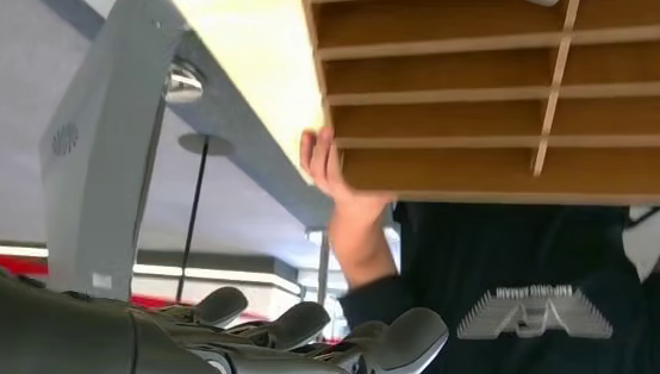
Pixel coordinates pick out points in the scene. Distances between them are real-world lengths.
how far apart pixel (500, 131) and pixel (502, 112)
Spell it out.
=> One centimetre.
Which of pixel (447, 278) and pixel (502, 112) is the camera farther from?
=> Pixel (447, 278).
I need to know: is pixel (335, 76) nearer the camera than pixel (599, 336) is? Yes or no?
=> Yes.
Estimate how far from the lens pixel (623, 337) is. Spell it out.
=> Eighty-one centimetres.
